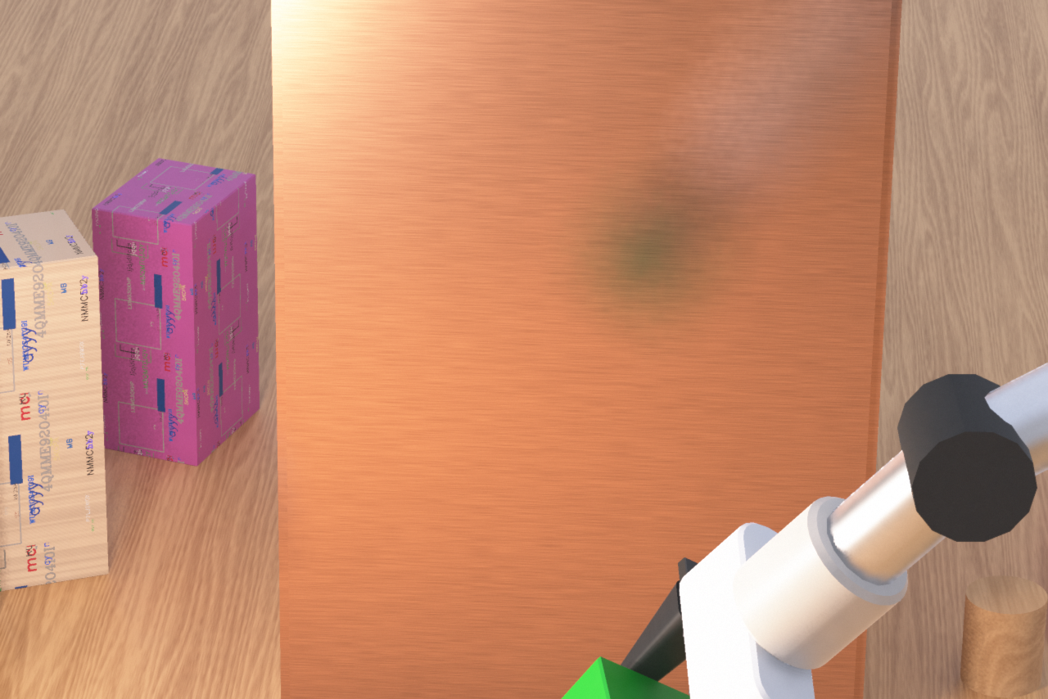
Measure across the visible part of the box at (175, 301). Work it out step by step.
Actual span ≈ 18.9 cm
Endpoints: (173, 160), (178, 461)
Span in pixels = √((178 − 173)² + (461 − 160)²) = 301 px
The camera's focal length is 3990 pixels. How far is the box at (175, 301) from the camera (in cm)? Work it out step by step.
Distance from the camera = focal length × actual span / span in pixels = 3990 × 18.9 / 301 = 250.5 cm
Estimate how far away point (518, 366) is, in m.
2.101
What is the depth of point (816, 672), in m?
2.168
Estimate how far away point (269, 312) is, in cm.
269.6
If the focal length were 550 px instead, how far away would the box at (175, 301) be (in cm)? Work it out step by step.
Distance from the camera = focal length × actual span / span in pixels = 550 × 18.9 / 301 = 34.5 cm
